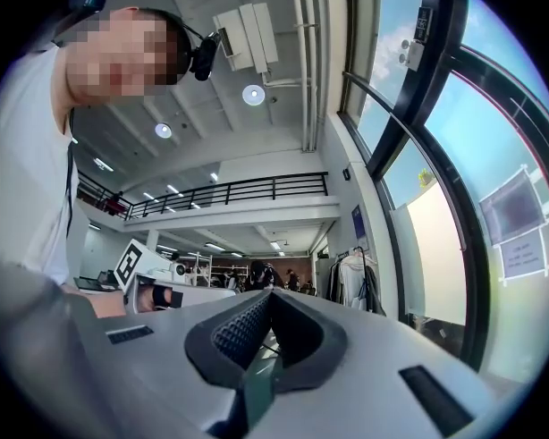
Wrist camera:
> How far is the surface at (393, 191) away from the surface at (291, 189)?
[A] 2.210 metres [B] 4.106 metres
A
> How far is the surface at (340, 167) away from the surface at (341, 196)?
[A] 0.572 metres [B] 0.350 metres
A
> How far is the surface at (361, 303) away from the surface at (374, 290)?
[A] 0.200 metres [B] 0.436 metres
A
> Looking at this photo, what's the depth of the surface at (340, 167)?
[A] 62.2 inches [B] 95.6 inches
B
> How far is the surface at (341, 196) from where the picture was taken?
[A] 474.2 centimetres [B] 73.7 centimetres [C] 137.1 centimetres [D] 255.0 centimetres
D
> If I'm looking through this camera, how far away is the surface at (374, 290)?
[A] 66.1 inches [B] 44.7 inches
B
